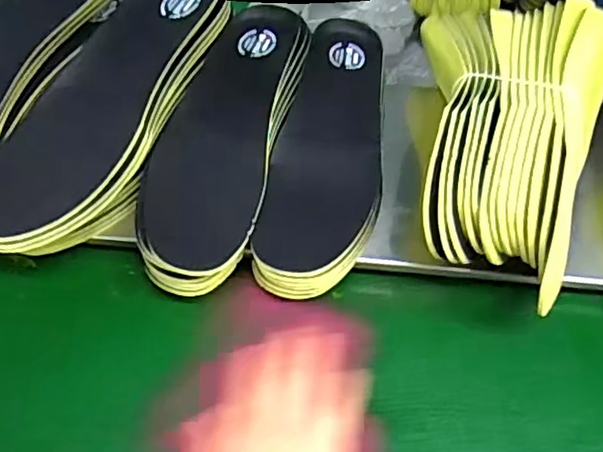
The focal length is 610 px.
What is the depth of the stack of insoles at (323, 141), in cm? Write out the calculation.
Edges: (364, 23), (296, 300)
Actual size ≈ 26.3 cm
Size in pixels = √((364 - 296)² + (300 - 23)²) = 285 px
Depth = focal length · actual size / size in pixels = 610 · 26.3 / 285 = 56.3 cm
